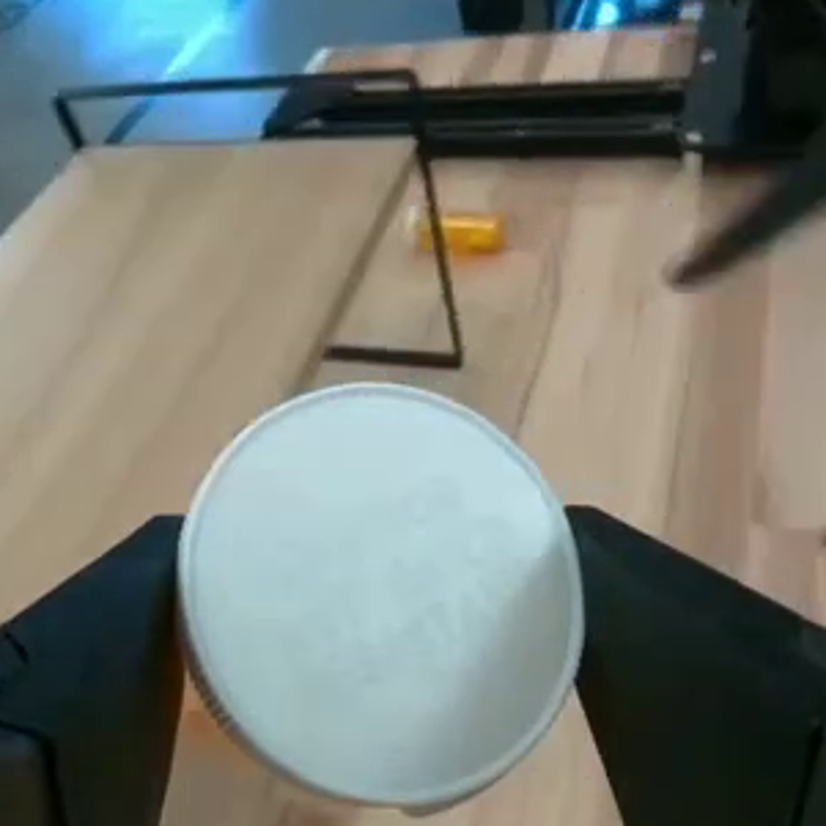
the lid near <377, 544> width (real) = 1.6 inches
